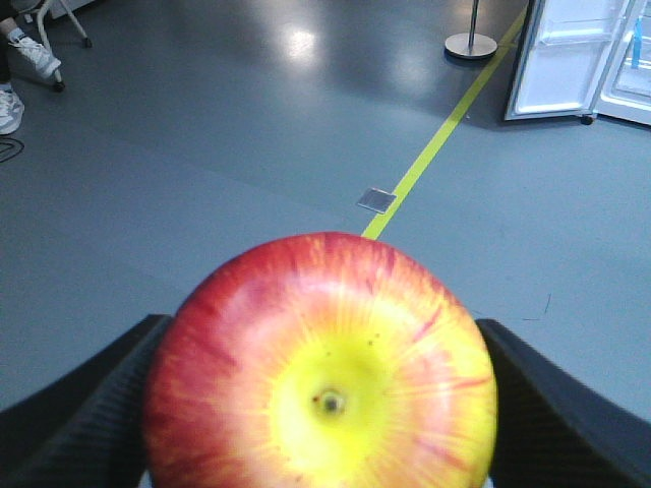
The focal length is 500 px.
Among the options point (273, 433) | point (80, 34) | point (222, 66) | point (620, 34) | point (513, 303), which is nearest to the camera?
point (273, 433)

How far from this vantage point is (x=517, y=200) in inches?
72.30

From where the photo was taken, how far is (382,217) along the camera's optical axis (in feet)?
5.91

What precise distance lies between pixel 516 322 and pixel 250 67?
1929 millimetres

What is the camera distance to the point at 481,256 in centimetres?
165.1

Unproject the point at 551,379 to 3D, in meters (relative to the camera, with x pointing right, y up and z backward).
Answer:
(0.042, -0.028, -0.093)

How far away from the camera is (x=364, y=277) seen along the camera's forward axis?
0.10 m

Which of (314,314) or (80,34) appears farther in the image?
(80,34)

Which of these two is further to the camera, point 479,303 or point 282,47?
point 282,47

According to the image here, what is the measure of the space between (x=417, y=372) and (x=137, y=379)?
0.05 metres

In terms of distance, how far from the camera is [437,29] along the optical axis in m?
2.92

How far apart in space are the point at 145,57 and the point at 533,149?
209.3cm

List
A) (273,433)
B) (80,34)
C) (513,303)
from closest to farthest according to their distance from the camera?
1. (273,433)
2. (513,303)
3. (80,34)

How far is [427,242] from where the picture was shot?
170.6 centimetres

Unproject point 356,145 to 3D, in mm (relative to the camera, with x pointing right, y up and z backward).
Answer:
(140, 358, -2134)

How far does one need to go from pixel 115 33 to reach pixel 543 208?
264.9 cm

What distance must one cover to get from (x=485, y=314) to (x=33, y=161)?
1.91 m

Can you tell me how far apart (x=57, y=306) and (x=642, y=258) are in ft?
6.09

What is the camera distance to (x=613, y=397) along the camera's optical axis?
1294 millimetres

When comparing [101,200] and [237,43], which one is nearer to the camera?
[101,200]

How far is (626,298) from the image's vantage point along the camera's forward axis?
150.9 cm

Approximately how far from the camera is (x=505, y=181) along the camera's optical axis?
191.3cm

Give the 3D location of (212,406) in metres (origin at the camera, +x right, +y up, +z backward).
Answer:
(-0.020, -0.031, -0.090)
